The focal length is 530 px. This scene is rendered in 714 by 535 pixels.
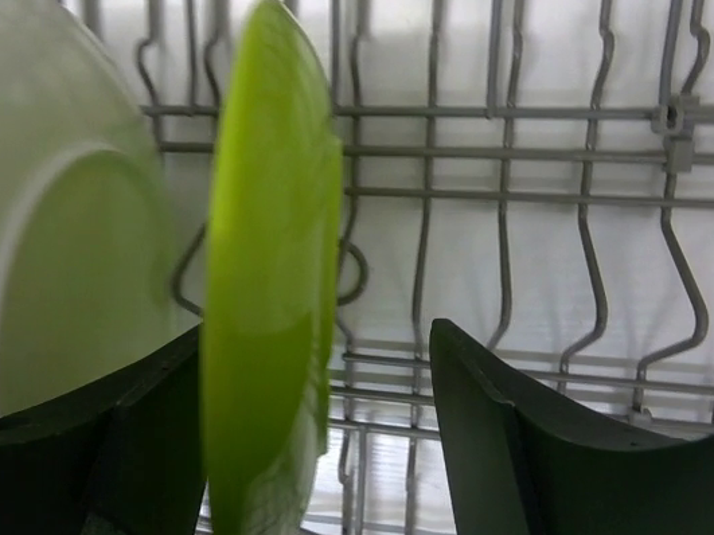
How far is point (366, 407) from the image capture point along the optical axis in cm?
23.0

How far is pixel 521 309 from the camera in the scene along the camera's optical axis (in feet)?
0.696

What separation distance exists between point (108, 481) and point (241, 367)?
25 millimetres

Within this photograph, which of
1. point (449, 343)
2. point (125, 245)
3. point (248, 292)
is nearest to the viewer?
point (248, 292)

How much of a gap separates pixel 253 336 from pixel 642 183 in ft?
0.554

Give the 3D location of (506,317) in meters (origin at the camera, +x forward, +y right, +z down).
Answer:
(0.213, 0.060, 0.020)

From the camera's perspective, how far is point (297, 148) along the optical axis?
0.348 ft

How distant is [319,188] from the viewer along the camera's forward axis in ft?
0.388

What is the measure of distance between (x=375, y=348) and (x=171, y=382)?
0.132m

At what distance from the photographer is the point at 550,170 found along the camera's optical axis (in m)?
0.200

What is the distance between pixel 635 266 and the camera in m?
0.202

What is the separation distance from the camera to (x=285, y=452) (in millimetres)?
106

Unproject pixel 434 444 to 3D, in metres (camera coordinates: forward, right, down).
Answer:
(0.228, 0.033, 0.076)

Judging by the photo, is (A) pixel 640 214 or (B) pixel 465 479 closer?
(B) pixel 465 479

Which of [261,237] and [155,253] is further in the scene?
[155,253]

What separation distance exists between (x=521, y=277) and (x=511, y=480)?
14.6 centimetres

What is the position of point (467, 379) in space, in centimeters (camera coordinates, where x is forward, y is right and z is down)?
(10.1, 2.1, 2.1)

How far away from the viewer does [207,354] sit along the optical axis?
80 mm

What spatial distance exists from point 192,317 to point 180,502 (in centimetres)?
12.5

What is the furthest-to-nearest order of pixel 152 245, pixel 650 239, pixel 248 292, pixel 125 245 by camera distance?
pixel 650 239 → pixel 152 245 → pixel 125 245 → pixel 248 292

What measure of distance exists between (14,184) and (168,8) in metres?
0.135

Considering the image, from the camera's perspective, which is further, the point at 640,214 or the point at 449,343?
the point at 640,214

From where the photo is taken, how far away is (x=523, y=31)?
192mm
